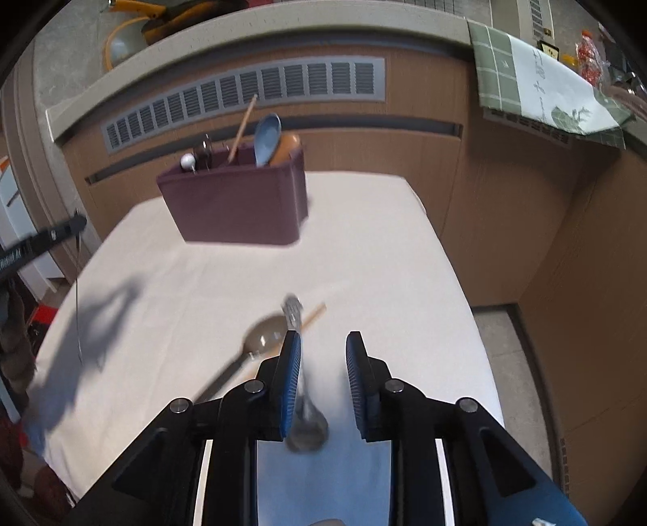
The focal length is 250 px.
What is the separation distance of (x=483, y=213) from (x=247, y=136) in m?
0.512

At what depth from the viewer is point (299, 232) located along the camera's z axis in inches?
11.57

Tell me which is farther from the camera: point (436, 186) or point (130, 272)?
point (436, 186)

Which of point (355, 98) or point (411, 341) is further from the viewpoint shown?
point (355, 98)

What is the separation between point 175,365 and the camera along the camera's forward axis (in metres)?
0.188

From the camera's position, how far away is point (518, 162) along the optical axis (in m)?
0.362

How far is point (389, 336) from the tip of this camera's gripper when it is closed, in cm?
9.3

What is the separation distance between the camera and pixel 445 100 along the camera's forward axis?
31.1 centimetres

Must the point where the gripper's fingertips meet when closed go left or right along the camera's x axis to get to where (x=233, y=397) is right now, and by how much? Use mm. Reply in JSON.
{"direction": "left", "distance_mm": 29}

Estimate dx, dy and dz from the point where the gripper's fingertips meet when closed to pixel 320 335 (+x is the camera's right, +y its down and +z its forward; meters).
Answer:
(-0.002, 0.015, 0.078)

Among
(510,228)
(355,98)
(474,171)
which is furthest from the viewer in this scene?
(510,228)

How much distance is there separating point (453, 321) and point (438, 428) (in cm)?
16.5

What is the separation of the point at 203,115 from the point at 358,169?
30.4 centimetres

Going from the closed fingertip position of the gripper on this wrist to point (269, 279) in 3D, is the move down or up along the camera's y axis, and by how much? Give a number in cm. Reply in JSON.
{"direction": "up", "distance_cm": 3.1}

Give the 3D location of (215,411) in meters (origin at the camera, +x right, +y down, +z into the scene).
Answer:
(-0.034, 0.044, 0.066)

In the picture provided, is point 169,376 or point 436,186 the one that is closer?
point 169,376

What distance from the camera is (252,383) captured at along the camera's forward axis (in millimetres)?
76

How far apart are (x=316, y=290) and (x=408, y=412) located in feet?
0.603

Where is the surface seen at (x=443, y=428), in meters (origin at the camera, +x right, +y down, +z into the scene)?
(0.039, 0.050, 0.062)

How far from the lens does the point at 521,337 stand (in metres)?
0.686

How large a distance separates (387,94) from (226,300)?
38.8 cm

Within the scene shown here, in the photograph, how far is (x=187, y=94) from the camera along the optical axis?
0.308 metres

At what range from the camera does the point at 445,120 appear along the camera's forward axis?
33.7 cm

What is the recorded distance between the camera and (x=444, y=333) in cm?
19.8

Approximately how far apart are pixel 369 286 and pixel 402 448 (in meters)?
0.195

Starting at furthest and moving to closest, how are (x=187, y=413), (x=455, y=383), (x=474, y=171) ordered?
(x=474, y=171), (x=455, y=383), (x=187, y=413)

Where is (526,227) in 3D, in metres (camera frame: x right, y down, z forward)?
(0.520, -0.120, 0.467)
